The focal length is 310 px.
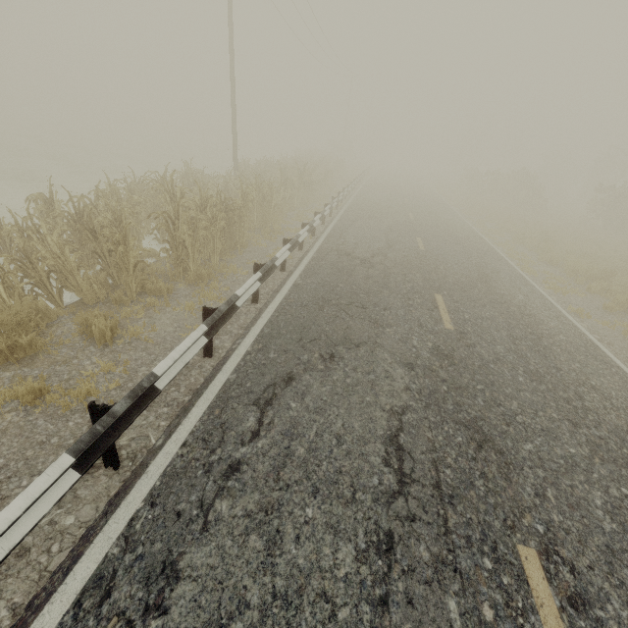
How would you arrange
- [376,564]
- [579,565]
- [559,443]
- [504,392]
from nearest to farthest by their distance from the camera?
[376,564]
[579,565]
[559,443]
[504,392]

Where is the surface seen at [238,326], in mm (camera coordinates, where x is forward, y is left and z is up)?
(5871, 1404, -229)

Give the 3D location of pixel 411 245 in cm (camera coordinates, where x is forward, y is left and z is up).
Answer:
(1180, -367, 256)

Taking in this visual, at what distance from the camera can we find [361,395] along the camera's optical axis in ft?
14.5

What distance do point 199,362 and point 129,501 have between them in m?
2.22

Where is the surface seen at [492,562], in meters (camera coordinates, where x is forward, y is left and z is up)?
(2.78, -1.58, -2.20)

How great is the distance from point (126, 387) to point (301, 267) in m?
5.37

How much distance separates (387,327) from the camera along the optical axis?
6188mm

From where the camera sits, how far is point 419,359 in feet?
17.6

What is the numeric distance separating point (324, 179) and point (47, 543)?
21040 millimetres

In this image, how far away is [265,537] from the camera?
2.74 metres

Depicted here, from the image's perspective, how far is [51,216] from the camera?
6.99 meters

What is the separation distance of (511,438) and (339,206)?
52.2 ft

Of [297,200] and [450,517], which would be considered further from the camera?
[297,200]

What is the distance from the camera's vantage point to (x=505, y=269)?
11250 millimetres

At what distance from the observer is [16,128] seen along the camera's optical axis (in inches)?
1362

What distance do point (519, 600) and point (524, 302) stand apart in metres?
7.73

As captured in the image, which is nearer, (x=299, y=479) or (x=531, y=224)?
(x=299, y=479)

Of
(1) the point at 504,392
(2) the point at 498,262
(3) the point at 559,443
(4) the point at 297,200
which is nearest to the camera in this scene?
(3) the point at 559,443

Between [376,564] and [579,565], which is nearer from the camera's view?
[376,564]

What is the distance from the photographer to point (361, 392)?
176 inches
